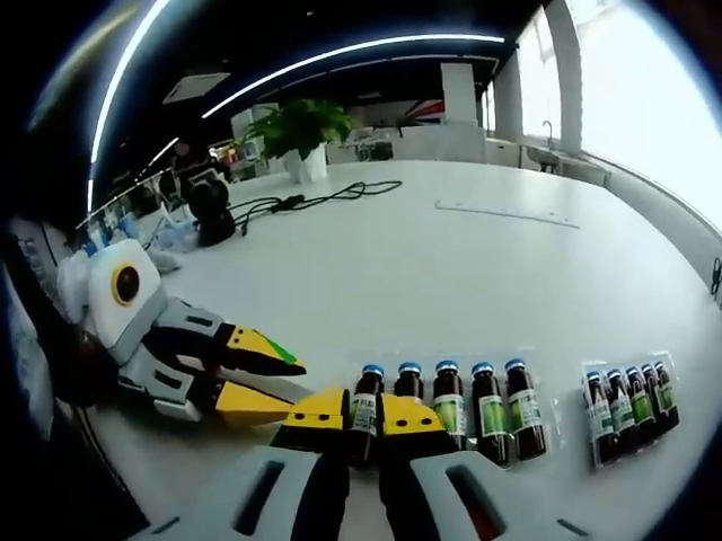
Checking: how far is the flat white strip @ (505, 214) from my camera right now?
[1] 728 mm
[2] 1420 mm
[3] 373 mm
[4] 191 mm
3
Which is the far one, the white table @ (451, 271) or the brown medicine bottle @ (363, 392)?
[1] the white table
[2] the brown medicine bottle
1
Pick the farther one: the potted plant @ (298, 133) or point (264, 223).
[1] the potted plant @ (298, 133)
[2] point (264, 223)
1
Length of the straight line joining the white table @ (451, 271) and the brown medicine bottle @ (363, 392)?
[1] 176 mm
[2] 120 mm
1
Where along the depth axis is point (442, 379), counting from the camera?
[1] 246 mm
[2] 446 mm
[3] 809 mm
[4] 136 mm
4
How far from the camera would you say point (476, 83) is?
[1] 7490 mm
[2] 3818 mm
2
